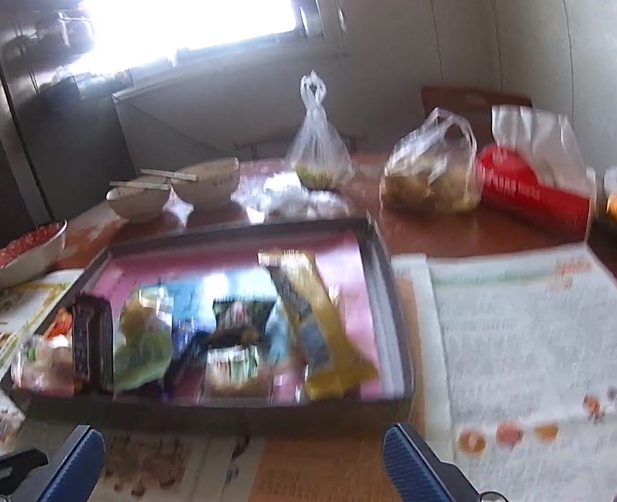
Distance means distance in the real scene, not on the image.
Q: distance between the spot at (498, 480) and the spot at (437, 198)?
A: Just about 0.355 m.
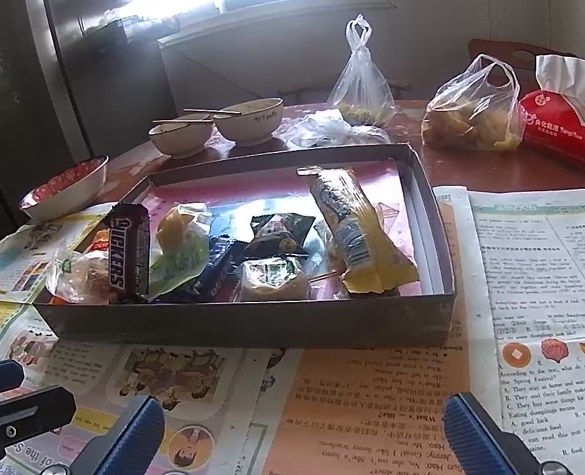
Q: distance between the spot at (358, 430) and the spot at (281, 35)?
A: Just about 1.382 m.
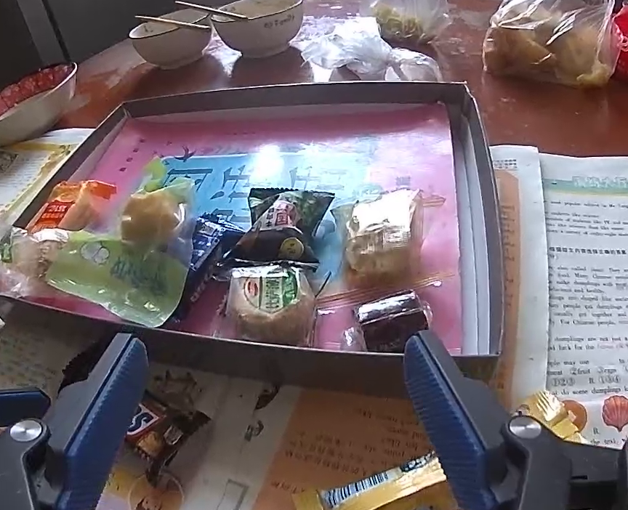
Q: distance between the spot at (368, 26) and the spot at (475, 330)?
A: Just about 0.306 m.
